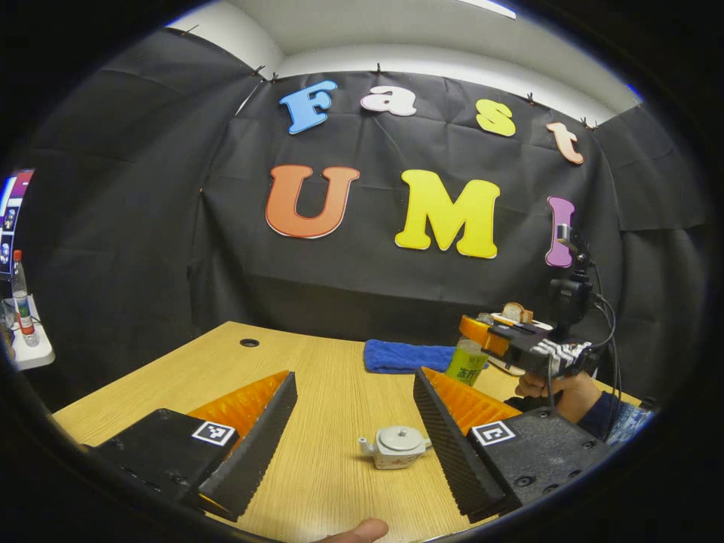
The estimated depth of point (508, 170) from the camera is 70.4 cm.
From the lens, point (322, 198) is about 74.2 cm away.
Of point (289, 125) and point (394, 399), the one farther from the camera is point (289, 125).
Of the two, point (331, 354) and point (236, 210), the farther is point (236, 210).
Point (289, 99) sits 80.0 cm from the camera.
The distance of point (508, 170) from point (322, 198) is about 69.3 cm.
